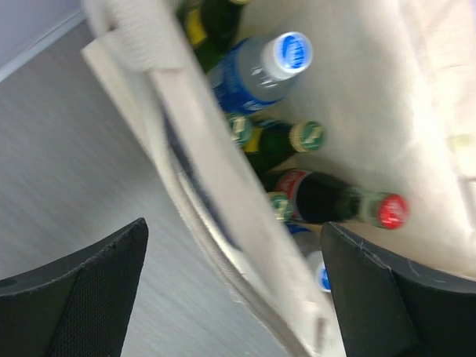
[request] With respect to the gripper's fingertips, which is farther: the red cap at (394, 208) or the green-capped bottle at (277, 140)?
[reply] green-capped bottle
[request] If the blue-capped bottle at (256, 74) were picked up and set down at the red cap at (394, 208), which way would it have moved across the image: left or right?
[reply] right
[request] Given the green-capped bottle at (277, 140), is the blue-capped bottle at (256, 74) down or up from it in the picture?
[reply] up
